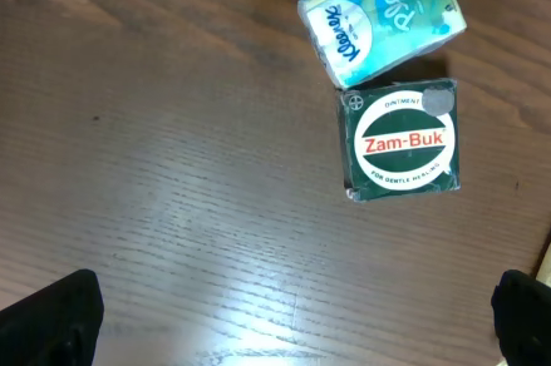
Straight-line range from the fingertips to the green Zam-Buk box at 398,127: 14.8 centimetres.
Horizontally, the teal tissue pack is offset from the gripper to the right.
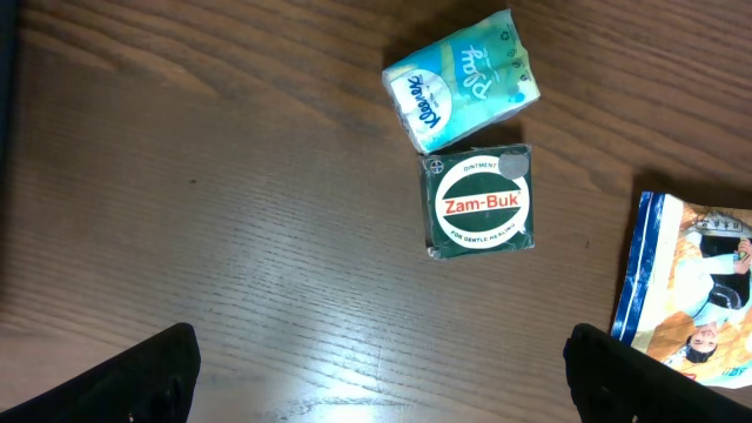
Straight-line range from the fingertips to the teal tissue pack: 15.4 centimetres.
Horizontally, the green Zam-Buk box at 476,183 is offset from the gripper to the right.
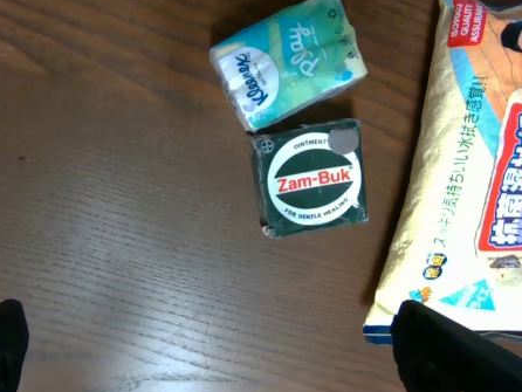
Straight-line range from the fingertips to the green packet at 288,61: 15.5 centimetres.
